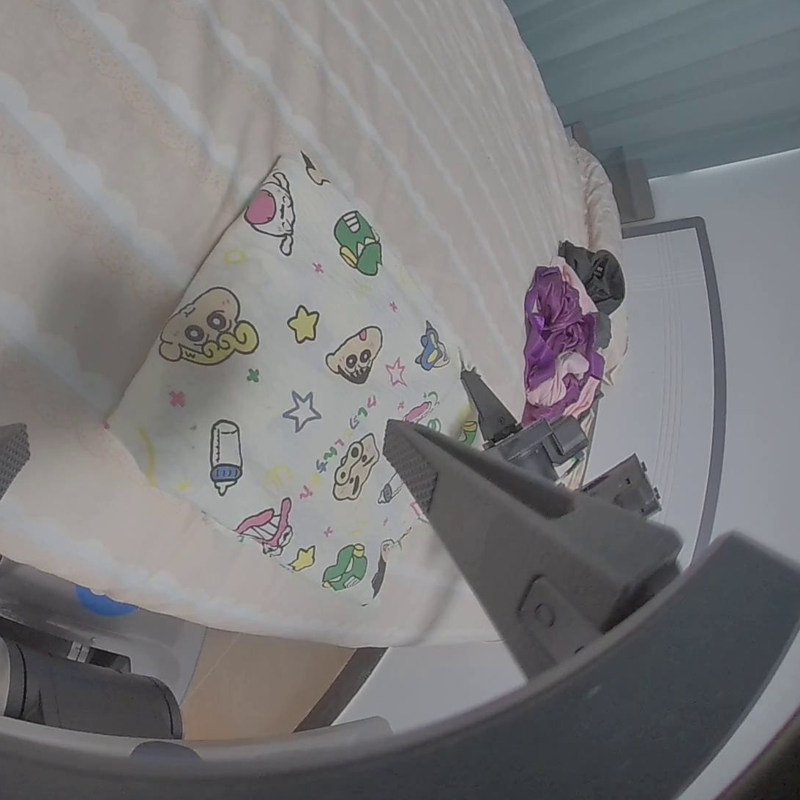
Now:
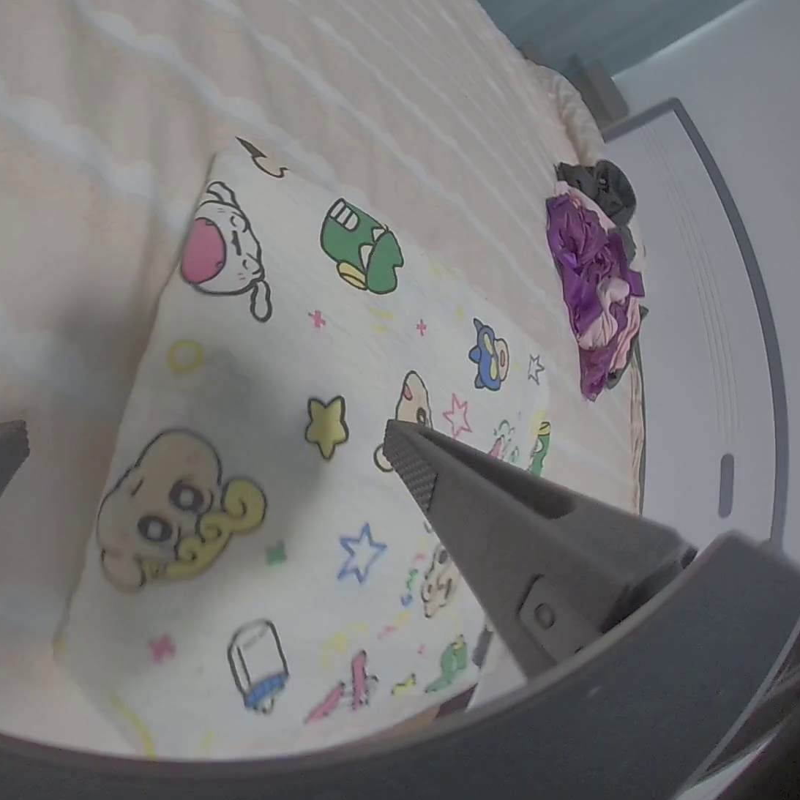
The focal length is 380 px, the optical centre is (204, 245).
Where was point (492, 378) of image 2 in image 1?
[428, 362]
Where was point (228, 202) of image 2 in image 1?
[284, 187]
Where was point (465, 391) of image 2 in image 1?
[406, 360]
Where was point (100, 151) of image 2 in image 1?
[209, 131]
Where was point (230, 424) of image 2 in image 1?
[254, 302]
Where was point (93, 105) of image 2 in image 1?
[209, 99]
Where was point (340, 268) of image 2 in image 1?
[342, 249]
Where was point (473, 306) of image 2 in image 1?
[430, 314]
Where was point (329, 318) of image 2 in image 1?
[326, 270]
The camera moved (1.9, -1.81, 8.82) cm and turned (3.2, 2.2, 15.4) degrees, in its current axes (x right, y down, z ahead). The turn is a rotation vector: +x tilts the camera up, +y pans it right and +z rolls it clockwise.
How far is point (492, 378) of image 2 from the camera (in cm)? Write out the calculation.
Same point in image 1: (428, 362)
Lens distortion: too large to triangulate
Depth by eye ≈ 18.3 cm
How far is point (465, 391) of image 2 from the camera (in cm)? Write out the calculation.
Same point in image 1: (406, 360)
Lens distortion: too large to triangulate
Depth by eye ≈ 16.9 cm
